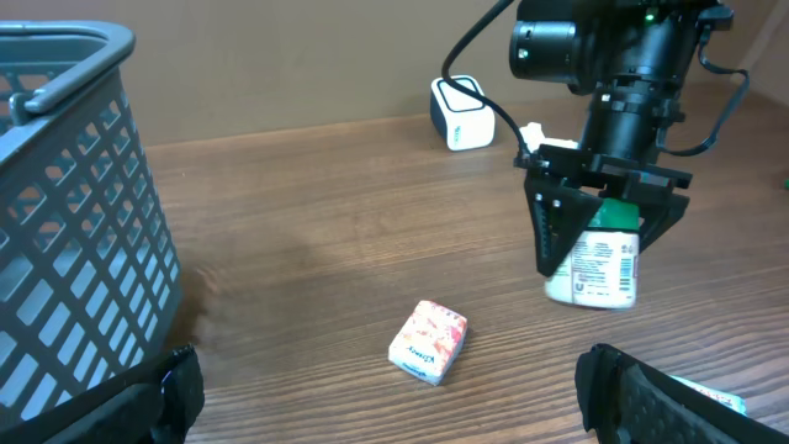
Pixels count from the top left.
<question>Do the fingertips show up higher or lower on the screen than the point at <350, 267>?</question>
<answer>lower</answer>
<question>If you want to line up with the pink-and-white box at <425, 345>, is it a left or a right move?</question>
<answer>right</answer>
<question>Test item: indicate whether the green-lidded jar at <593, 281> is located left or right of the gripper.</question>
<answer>right</answer>
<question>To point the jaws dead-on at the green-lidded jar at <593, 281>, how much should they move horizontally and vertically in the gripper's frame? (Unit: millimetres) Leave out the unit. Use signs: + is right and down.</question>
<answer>[148, 98]</answer>
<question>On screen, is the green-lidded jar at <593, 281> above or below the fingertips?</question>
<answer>above</answer>
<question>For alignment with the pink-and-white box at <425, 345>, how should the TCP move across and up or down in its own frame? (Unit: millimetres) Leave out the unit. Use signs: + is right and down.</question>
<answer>[29, 211]</answer>
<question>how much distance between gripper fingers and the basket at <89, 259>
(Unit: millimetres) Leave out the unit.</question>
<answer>280</answer>
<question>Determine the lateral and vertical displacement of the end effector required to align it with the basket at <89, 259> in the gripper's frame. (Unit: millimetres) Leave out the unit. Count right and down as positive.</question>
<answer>[-214, 72]</answer>
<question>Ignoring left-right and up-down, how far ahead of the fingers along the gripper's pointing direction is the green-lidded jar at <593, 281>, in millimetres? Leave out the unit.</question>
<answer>178</answer>
